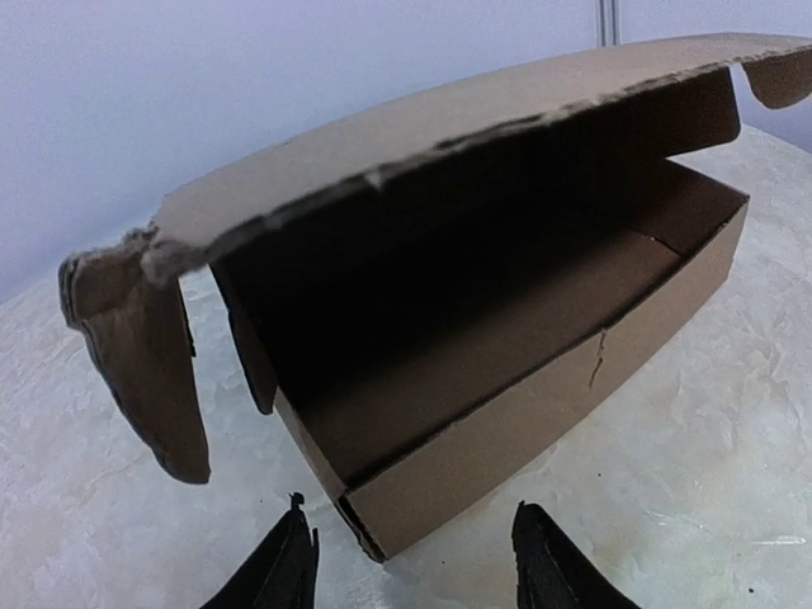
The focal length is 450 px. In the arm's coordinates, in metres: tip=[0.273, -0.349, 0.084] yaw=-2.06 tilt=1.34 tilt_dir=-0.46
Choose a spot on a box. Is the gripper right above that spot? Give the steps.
Box: at (454, 263)
Going straight down, the gripper lands at: (441, 598)
Gap right in the picture ~ 0.022 m
Gap up in the picture ~ 0.193 m
Picture right, in the arm's axes = (cos(yaw), sin(yaw)) = (cos(-2.06), sin(-2.06)) = (-0.470, -0.883)
Picture up, in the arm's axes = (-sin(yaw), cos(yaw)) = (0.883, -0.470)
Move = gap right * picture right + gap up * picture up = 0.022 * (-0.470, -0.883) + 0.193 * (0.883, -0.470) = (0.160, -0.110) m
Goal = tip + move = (0.273, -0.349) + (0.160, -0.110) = (0.433, -0.459) m
Distance to move = sqrt(0.160**2 + (-0.110)**2) = 0.194 m
Lined up (within 0.02 m)? 0.194 >= 0.02, so no
